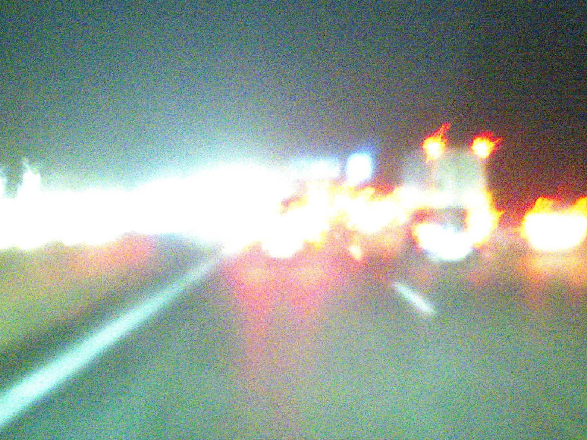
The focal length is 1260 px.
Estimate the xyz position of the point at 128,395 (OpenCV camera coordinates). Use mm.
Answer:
(-1277, 1358, 9782)

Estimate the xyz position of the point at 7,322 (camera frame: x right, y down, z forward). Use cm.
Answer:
(-300, 107, 1325)

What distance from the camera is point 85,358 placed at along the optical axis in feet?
39.7

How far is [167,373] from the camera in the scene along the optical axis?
443 inches

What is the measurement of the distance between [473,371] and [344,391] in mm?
1591

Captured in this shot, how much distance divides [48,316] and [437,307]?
5.70 metres

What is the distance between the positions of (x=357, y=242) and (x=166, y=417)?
20.1 m

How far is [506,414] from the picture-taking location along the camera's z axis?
9.02 meters

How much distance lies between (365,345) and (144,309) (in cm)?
485

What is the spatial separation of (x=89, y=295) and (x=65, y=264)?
110cm

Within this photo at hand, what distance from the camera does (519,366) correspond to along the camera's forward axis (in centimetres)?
1181

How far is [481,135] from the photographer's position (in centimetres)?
5663

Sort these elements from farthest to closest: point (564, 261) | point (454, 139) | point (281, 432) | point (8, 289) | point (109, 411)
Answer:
point (454, 139)
point (564, 261)
point (8, 289)
point (109, 411)
point (281, 432)

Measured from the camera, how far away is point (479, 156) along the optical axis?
56714mm

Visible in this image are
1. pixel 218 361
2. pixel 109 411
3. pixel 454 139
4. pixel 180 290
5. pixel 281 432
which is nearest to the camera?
pixel 281 432

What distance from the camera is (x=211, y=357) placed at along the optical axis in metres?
12.6

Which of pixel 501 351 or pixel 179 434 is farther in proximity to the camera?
pixel 501 351

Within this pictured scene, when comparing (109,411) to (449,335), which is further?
(449,335)

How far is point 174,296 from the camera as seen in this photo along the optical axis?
64.6ft

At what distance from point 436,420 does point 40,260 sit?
795 centimetres

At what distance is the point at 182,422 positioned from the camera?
867 cm

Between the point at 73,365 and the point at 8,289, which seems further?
the point at 8,289

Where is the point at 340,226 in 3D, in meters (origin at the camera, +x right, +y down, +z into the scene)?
(1.08, 0.16, 28.80)
